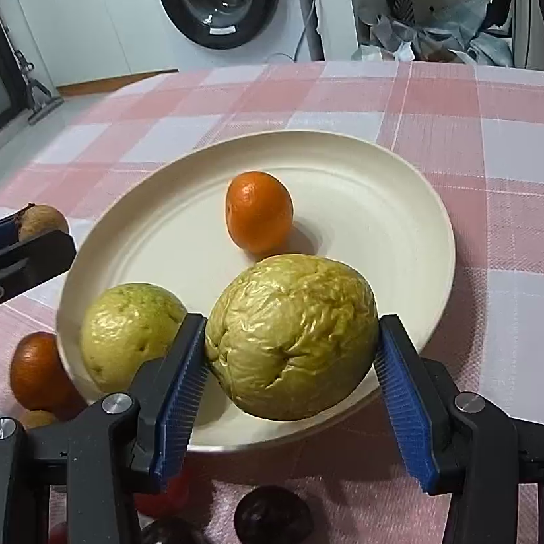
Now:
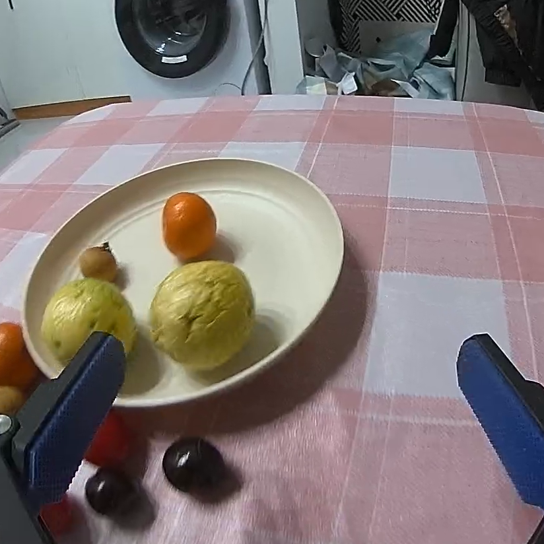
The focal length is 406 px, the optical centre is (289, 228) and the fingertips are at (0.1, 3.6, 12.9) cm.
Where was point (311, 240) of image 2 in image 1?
[406, 229]
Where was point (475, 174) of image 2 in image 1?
out of view
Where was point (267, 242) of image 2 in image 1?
[351, 231]
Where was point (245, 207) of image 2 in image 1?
[323, 188]
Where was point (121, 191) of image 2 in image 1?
[175, 169]
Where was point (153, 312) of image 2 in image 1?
[221, 323]
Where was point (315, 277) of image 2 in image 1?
[414, 274]
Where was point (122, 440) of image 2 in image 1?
[182, 484]
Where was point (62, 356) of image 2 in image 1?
[104, 384]
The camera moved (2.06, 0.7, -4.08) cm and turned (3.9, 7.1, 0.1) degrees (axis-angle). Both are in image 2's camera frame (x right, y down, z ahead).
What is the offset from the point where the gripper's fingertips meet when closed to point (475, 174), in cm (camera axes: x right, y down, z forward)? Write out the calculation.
In image 1: out of view, so can't triangulate
Depth by eye ≈ 29.2 cm
Right of the camera ≈ 14.5 cm
Down from the camera ≈ -4.2 cm
From the fingertips = (right, down, depth) − fingertips = (14.5, -4.2, 29.2) − (0.1, 3.6, 12.9) = (14.4, -7.8, 16.3) cm
Between the fingers? no
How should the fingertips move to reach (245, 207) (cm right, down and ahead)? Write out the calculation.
In image 1: (323, 188)
Lens distortion: small
With the camera's turn undone = (323, 188) rotated by (-3.9, -7.1, -0.1) degrees = (272, 216)
Shift in x = 272 − 245 = 27 px
Pixels from centre = 272 − 289 = -17 px
Depth = (focal length × move right − pixels from centre × move ahead) / shift = (406 × 2.06 − (-17) × (-4.08)) / 27 = (836.36 − 69.36) / 27 = 767 / 27 = 28.4 cm
Right of the camera = (x − centre x) × depth / focal length = (245 − 289) × 28.4 / 406 = -3.1 cm
Down from the camera = (y − centre y) × depth / focal length = (207 − 228) × 28.4 / 406 = -1.5 cm
From the fingertips = (right, down, depth) − fingertips = (-3.1, -1.5, 28.4) − (0.1, 3.6, 12.9) = (-3.2, -5.1, 15.5) cm
Between the fingers? no
